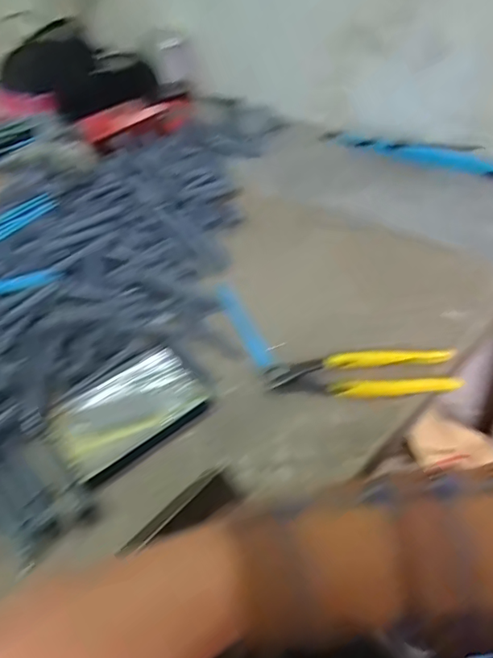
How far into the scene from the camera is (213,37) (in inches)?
34.48

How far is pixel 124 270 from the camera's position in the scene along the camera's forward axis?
0.573 metres

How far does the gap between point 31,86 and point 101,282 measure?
2.476 ft

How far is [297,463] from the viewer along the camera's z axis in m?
0.423

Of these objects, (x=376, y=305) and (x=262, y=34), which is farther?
(x=262, y=34)

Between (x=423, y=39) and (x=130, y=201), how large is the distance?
0.422 meters

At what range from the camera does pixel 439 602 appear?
21.3 cm

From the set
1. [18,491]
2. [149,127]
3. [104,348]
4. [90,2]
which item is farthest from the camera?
[90,2]

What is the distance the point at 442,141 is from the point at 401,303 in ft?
0.985

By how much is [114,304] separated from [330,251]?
251 mm

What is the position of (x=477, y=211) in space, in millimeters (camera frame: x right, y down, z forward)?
(313, -159, 705)

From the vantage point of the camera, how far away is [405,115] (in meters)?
0.739

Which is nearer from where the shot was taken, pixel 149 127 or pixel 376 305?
pixel 376 305

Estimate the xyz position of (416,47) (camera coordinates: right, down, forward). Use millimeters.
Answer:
(219, -361, 670)

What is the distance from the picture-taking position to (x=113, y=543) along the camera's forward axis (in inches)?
15.25

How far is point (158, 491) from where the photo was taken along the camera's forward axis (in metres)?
0.421

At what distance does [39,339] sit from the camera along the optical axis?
50.6cm

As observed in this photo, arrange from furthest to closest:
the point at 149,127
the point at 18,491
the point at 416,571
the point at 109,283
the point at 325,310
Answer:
the point at 149,127, the point at 325,310, the point at 109,283, the point at 18,491, the point at 416,571

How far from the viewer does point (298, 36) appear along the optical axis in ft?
2.563

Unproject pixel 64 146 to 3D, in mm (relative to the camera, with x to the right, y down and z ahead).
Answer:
(-241, -241, 687)

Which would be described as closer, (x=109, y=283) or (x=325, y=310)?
(x=109, y=283)

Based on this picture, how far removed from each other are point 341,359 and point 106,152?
44.9cm

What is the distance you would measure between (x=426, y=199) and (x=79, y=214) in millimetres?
473
